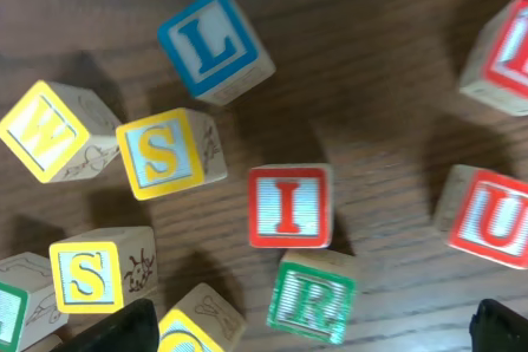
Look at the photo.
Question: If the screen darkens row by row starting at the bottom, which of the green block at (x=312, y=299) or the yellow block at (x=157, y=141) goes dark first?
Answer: the green block

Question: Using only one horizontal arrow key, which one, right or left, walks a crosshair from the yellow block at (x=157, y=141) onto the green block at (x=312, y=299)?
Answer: right

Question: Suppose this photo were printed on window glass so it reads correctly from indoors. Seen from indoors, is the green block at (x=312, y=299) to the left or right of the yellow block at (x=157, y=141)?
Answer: right

